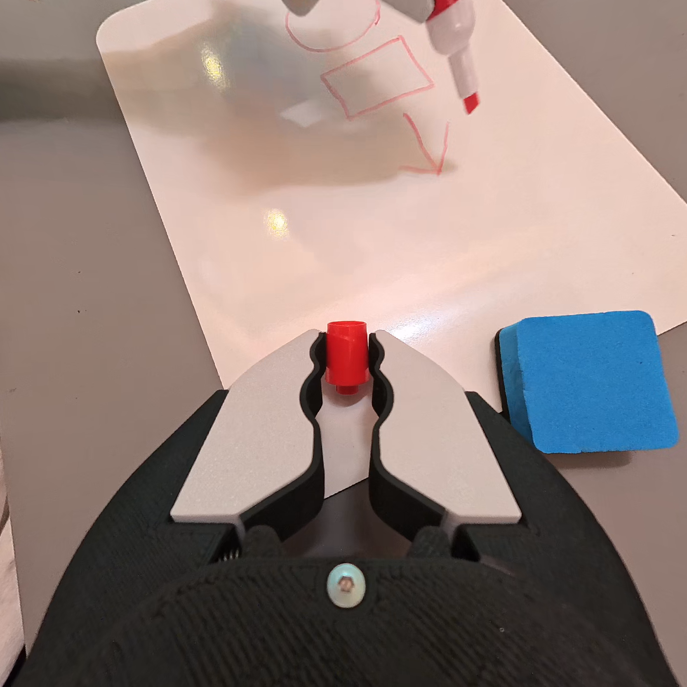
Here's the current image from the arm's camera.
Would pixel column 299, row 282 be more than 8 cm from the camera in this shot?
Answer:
yep
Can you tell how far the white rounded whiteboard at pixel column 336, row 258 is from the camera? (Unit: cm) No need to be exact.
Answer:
16
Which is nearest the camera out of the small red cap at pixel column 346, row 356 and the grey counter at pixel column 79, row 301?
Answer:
small red cap
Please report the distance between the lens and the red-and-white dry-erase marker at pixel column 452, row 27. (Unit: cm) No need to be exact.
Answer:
13
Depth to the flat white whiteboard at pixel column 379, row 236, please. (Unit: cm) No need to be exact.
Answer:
16
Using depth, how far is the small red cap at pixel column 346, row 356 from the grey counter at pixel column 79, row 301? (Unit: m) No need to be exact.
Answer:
0.14
